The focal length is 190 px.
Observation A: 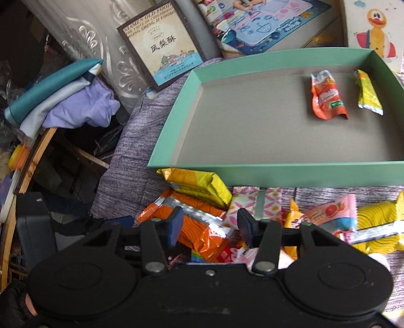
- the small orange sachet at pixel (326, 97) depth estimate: 0.23 m
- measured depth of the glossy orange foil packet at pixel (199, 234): 0.19 m
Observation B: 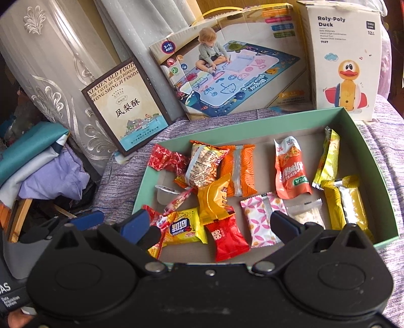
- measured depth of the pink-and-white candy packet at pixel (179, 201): 0.29 m
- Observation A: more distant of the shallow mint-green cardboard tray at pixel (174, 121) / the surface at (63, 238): The shallow mint-green cardboard tray at pixel (174, 121)
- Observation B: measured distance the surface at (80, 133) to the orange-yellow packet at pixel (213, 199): 0.43 m
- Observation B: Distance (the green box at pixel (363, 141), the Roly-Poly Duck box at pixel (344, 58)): 0.14 m
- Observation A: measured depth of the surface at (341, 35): 0.26 m
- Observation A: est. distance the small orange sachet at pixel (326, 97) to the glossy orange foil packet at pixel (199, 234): 0.26 m
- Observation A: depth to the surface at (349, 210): 0.13 m
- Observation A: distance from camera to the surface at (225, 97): 0.35 m
